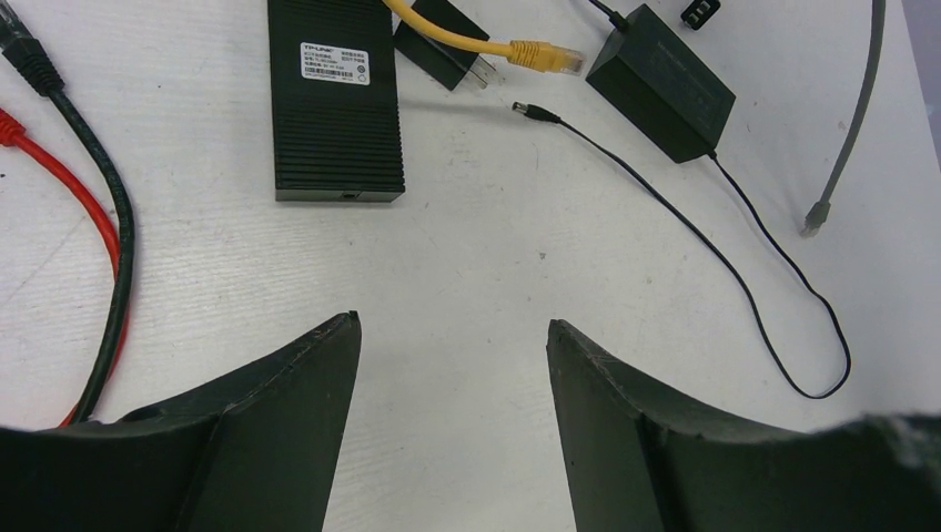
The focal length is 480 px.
If you edit the photo so the plug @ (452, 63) and the power adapter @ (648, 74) trade places, would the power adapter then be on the right or left of the plug?
Answer: Left
Suppose the image is rotated so its left edge becomes the top edge. Would the plug be below or above the power adapter?
Answer: Above
